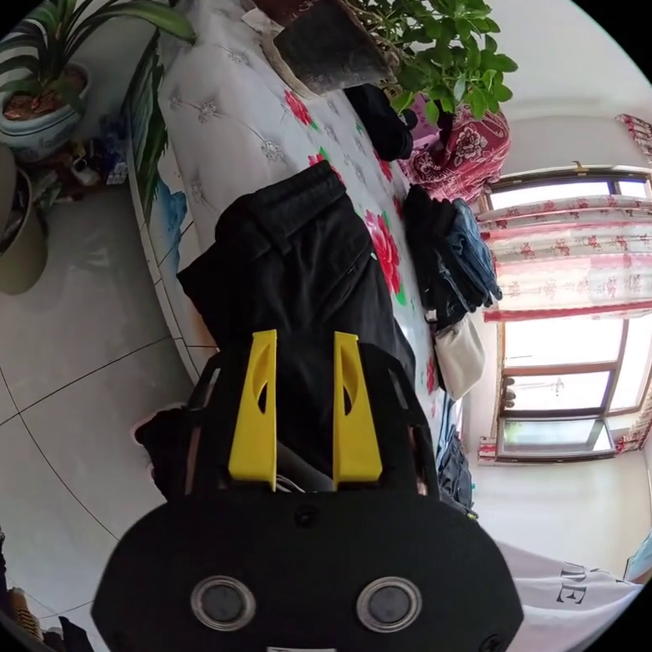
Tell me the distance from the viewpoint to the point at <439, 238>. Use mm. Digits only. 586
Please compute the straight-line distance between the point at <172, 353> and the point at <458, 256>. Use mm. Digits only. 1070
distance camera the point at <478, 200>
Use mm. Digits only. 1477
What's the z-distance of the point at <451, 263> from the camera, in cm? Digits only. 63
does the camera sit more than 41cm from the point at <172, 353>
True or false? True
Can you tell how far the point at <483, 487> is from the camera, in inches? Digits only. 71
